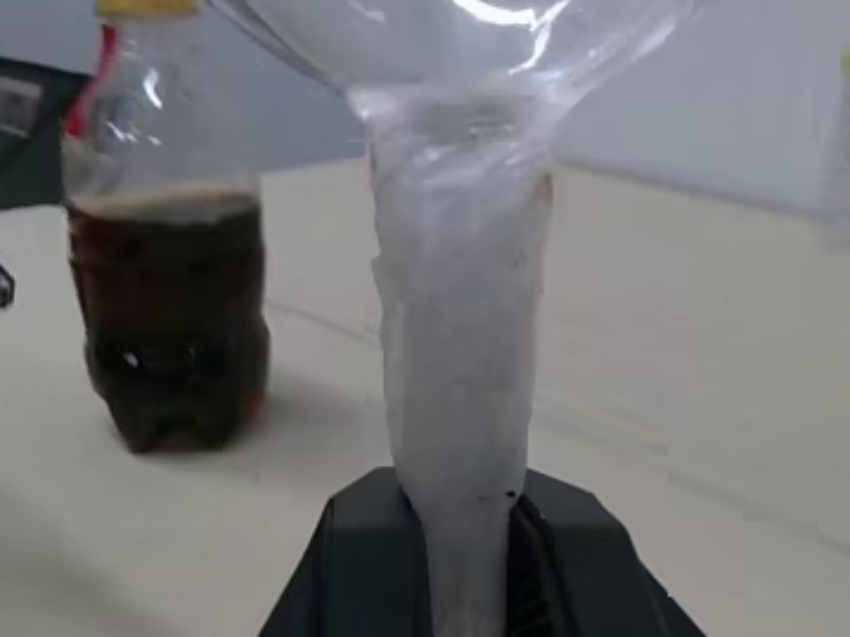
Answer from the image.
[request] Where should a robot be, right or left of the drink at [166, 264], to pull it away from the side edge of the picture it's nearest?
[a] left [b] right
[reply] [b]
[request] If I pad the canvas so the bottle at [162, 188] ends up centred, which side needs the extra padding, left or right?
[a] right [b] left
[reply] [b]
